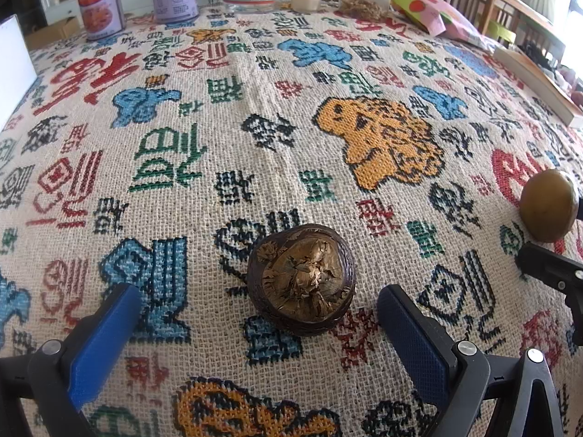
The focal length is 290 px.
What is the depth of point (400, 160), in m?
0.16
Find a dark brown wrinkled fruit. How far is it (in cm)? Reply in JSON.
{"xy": [302, 268], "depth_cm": 8.9}
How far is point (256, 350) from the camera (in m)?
0.10
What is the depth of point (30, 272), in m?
0.12
